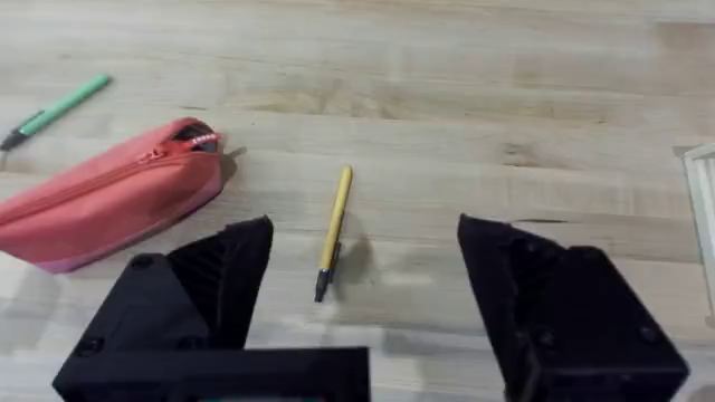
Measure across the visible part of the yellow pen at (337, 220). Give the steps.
Real span ≈ 14.6 cm
Edge pixels: (318, 301), (350, 166)
Span in pixels = √((350 − 318)² + (301 − 166)²) = 139 px
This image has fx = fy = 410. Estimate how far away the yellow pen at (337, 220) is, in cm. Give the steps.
Depth = focal length × real span / span in pixels = 410 × 14.6 / 139 = 43.1 cm
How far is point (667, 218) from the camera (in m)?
0.428
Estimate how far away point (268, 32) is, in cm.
48.5
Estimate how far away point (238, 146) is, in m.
0.460
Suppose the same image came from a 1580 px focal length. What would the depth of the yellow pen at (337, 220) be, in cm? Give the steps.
Depth = focal length × real span / span in pixels = 1580 × 14.6 / 139 = 166.0 cm
